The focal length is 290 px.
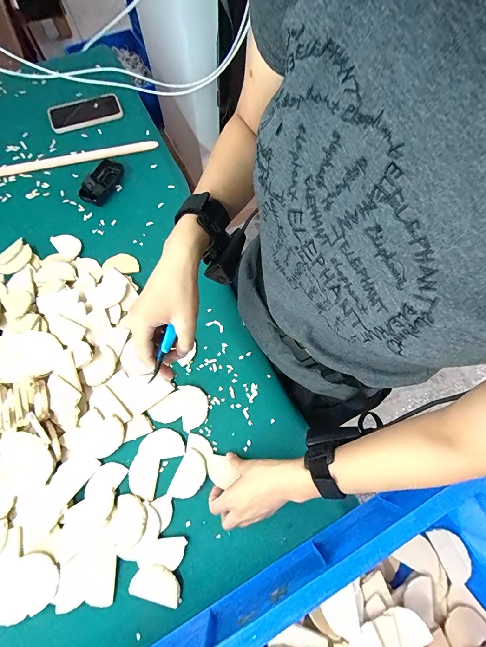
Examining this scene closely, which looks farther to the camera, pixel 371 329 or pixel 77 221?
pixel 77 221

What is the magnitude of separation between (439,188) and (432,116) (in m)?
0.032

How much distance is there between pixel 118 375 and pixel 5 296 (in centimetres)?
26.2

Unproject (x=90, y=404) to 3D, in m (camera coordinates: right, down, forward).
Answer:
(-0.239, 0.126, 0.456)

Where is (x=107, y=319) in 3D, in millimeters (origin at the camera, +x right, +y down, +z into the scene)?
(-232, -8, 498)

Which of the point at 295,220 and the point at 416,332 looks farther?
the point at 295,220

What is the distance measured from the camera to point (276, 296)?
0.301 metres

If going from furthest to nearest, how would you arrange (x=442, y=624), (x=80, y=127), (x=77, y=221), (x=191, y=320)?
(x=80, y=127), (x=77, y=221), (x=442, y=624), (x=191, y=320)

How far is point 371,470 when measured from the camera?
299 millimetres

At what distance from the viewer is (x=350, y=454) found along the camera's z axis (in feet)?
1.052

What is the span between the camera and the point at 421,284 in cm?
16.0

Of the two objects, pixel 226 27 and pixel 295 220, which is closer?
pixel 295 220

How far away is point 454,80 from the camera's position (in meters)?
0.125

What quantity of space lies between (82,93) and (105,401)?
2.392 ft

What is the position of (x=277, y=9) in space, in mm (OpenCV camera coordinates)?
(24, -217, 201)

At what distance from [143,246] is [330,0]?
49.7 centimetres

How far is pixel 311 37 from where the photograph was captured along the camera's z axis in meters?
0.158

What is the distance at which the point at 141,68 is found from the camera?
4.843 feet

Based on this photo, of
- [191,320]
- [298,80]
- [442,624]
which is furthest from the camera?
[442,624]

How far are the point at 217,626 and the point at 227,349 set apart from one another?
0.370 m

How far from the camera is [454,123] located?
0.129 meters

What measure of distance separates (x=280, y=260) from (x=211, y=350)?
0.284 metres

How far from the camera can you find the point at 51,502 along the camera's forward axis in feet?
1.363
